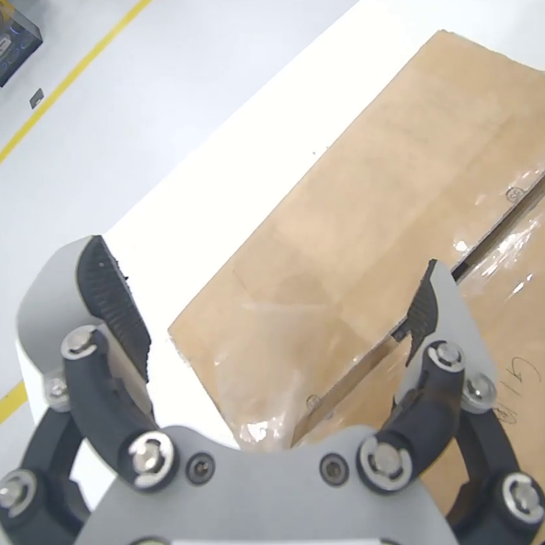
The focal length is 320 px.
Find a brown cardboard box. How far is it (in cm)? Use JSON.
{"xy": [467, 127], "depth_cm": 19.5}
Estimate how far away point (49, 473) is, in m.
0.07
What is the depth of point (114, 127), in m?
1.56
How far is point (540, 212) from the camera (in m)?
0.17
